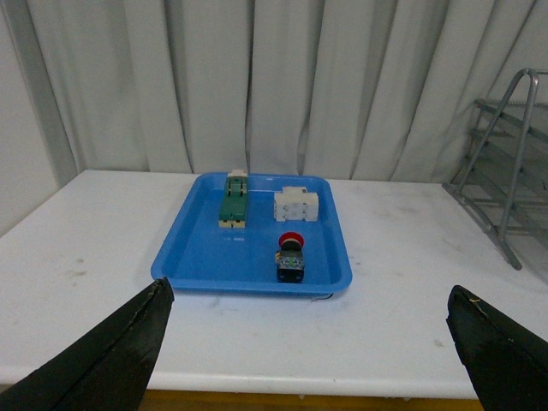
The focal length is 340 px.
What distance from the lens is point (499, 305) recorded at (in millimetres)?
452

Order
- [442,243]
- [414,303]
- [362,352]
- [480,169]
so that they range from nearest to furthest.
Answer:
[362,352] < [414,303] < [442,243] < [480,169]

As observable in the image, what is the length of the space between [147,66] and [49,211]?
1.034 ft

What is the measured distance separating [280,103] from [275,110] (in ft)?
0.054

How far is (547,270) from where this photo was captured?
20.21 inches

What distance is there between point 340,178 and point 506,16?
397 mm

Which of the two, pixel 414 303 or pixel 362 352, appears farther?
pixel 414 303

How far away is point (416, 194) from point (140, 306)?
70.7 centimetres

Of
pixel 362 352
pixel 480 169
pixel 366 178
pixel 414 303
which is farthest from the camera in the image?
pixel 366 178

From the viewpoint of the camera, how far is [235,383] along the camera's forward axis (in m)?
0.350

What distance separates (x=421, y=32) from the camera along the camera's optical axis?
0.591 metres

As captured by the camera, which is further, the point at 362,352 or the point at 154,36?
the point at 154,36

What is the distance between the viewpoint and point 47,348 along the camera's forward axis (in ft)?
1.225

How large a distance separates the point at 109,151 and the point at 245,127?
297mm

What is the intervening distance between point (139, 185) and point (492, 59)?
2.333 feet

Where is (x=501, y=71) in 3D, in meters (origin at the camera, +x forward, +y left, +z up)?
(0.620, -0.417, 0.255)

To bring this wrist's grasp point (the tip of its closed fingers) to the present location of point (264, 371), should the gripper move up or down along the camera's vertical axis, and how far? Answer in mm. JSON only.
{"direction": "down", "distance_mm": 148}

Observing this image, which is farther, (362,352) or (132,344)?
(362,352)

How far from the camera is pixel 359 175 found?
746 millimetres

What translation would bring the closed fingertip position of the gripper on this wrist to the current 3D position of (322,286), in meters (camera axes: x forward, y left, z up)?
(0.327, -0.052, -0.074)

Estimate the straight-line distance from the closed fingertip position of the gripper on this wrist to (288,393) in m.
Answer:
0.304

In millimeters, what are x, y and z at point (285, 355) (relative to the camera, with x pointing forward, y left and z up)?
(377, -13, -160)

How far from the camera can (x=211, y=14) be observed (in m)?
0.562

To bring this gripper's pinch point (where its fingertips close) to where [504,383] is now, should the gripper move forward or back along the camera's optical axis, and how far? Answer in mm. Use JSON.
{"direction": "back", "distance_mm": 24}

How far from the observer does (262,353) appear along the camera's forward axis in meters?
0.379

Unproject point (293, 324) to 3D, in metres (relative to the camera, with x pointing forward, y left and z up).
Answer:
(0.415, -0.024, -0.139)

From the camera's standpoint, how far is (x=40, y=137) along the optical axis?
24.87 inches
